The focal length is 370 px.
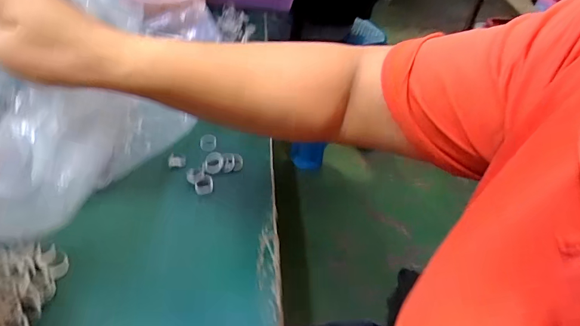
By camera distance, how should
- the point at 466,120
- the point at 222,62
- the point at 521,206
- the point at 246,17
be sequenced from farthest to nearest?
1. the point at 246,17
2. the point at 222,62
3. the point at 466,120
4. the point at 521,206

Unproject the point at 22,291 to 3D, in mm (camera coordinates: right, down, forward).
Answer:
(-227, 109, 312)

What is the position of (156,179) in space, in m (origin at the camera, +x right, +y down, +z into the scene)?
(-0.157, 0.019, 0.431)

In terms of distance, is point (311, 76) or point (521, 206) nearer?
point (521, 206)

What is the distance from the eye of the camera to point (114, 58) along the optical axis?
0.806 feet

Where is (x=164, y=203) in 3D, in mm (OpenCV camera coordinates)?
(-143, 46, 420)

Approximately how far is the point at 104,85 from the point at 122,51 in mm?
26

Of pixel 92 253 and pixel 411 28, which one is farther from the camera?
pixel 411 28

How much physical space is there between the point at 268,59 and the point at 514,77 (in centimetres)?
16.6

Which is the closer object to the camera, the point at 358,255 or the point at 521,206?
the point at 521,206

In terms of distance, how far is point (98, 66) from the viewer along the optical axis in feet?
0.792

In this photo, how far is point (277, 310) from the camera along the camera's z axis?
332 millimetres

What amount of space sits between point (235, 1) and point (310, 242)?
0.509 metres

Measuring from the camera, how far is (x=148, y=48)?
25.7 centimetres

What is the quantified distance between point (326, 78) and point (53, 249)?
1.004ft

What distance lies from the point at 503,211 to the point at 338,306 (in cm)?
62.1

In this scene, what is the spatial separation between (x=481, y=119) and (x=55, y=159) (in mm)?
296

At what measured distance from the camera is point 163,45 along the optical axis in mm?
263

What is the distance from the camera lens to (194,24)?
612 millimetres

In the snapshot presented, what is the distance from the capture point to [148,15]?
570 mm

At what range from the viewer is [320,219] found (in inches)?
30.90

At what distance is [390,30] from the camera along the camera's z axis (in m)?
1.975

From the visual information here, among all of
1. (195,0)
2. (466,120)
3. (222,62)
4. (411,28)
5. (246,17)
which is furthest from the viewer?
(411,28)
